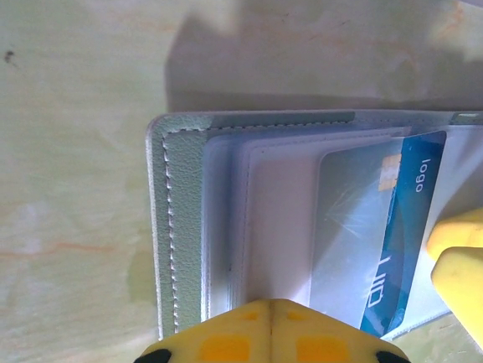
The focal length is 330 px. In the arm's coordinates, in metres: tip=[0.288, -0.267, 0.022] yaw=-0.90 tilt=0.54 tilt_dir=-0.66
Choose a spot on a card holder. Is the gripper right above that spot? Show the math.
Card holder: at (222, 168)
Spot straight below the gripper: (271, 296)
Gap right in the image ≈ -0.012 m
Gap up in the image ≈ 0.040 m
Image right, in the arm's axes = (cos(yaw), sin(yaw)) = (cos(-0.90), sin(-0.90)) = (0.622, -0.783)
Image up, in the arm's axes = (-sin(yaw), cos(yaw)) = (0.783, 0.622)
Move = gap right * image right + gap up * image up = -0.012 * (0.622, -0.783) + 0.040 * (0.783, 0.622) = (0.024, 0.034) m
Goal = tip + move = (0.288, -0.267) + (0.024, 0.034) = (0.312, -0.233) m
Length of the move = sqrt(0.024^2 + 0.034^2) = 0.042 m
Lined up (within 0.02 m)? 0.042 >= 0.02, so no
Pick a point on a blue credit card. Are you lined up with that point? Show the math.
Blue credit card: at (386, 306)
Spot straight below the gripper: (271, 296)
Gap right in the image ≈ 0.055 m
Gap up in the image ≈ -0.029 m
Image right, in the arm's axes = (cos(yaw), sin(yaw)) = (cos(-0.90), sin(-0.90)) = (0.622, -0.783)
Image up, in the arm's axes = (-sin(yaw), cos(yaw)) = (0.783, 0.622)
Move = gap right * image right + gap up * image up = 0.055 * (0.622, -0.783) + (-0.029) * (0.783, 0.622) = (0.012, -0.061) m
Goal = tip + move = (0.288, -0.267) + (0.012, -0.061) = (0.300, -0.328) m
Length of the move = sqrt(0.012^2 + (-0.061)^2) = 0.062 m
Lined up (within 0.02 m)? 0.062 >= 0.02, so no
